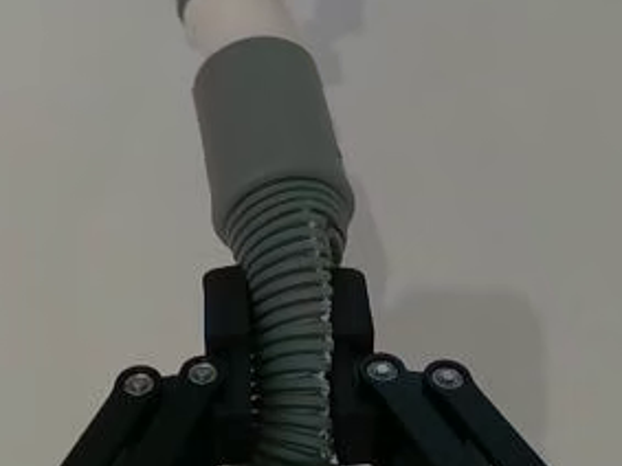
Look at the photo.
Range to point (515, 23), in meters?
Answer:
0.433 m.
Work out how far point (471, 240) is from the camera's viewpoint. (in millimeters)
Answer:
Estimated at 361 mm.
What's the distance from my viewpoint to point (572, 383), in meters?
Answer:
Estimated at 0.332 m.
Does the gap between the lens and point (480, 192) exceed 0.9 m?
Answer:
no
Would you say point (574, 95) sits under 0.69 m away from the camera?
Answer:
yes
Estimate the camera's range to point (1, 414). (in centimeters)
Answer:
29.8 cm, roughly.
